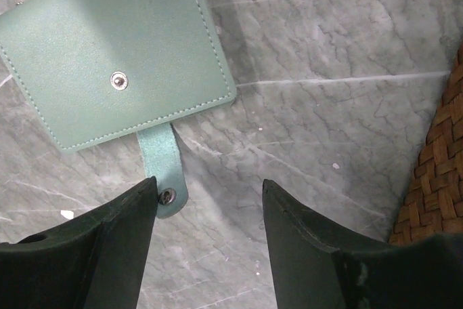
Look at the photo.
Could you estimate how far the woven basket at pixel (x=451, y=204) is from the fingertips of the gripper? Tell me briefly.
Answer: 109mm in a straight line.
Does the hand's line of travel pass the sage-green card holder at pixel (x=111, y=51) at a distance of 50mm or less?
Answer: nope
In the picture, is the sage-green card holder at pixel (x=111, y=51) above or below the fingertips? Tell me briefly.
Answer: In the picture, the sage-green card holder at pixel (x=111, y=51) is above the fingertips.
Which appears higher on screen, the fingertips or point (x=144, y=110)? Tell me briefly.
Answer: Point (x=144, y=110) is higher in the image.
